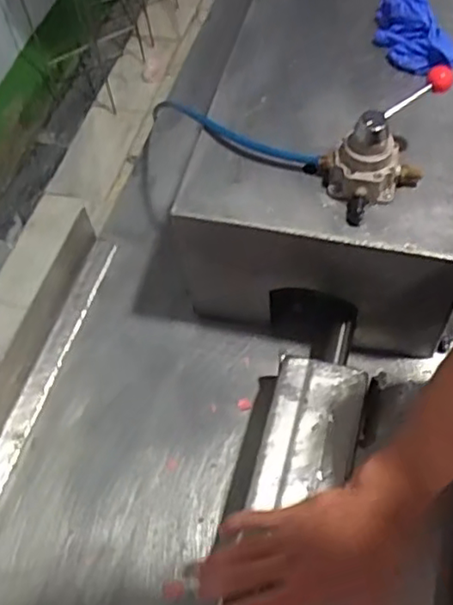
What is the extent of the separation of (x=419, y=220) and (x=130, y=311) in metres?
0.394

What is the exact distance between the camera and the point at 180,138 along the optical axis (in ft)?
3.371

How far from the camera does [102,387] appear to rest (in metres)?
0.770

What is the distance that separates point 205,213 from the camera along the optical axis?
63.4 centimetres

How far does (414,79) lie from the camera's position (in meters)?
0.713

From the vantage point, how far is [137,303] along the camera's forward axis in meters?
0.840

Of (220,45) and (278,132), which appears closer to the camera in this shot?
(278,132)

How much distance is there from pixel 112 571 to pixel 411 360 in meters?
0.415

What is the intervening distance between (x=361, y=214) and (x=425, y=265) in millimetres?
79

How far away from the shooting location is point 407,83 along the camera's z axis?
711mm

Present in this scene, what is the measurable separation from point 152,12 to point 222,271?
2173 mm

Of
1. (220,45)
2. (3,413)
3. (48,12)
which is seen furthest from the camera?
(48,12)

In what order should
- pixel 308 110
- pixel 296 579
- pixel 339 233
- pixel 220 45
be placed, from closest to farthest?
pixel 296 579 < pixel 339 233 < pixel 308 110 < pixel 220 45

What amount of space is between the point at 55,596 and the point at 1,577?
0.063 meters

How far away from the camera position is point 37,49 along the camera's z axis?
210.2 cm

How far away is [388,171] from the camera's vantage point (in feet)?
1.972

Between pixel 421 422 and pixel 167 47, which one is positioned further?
pixel 167 47

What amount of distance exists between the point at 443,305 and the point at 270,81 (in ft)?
1.053

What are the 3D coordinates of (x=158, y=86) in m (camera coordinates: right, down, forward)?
(-0.256, -0.814, 2.368)

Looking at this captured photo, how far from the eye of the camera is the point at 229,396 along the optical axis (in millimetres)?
763

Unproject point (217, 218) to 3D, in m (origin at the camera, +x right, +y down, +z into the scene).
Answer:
(-0.009, -0.085, 0.635)

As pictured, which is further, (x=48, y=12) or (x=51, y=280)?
(x=48, y=12)

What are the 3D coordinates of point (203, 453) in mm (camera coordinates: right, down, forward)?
(-26, 171, 718)
